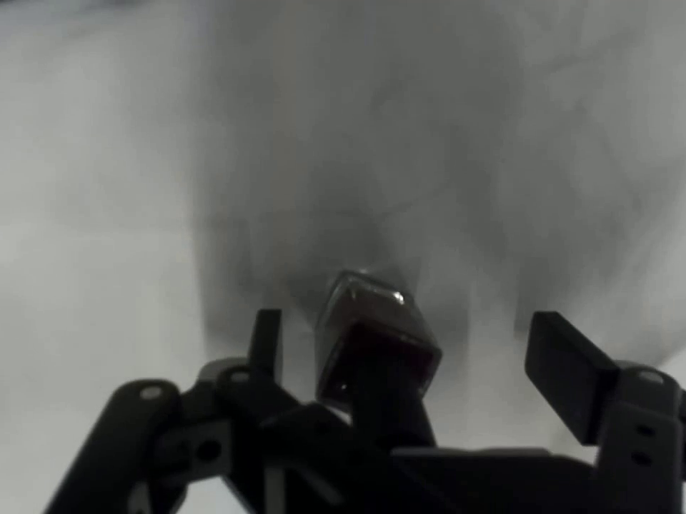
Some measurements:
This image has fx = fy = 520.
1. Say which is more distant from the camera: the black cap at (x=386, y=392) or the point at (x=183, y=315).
The point at (x=183, y=315)
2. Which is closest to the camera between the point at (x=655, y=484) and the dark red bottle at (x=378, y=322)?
The point at (x=655, y=484)
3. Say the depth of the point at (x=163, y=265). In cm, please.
Approximately 17.1 cm
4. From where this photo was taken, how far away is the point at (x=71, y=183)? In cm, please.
Approximately 16.1 cm
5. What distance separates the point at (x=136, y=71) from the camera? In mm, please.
Approximately 154 mm
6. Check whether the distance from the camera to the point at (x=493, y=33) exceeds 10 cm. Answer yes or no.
Yes
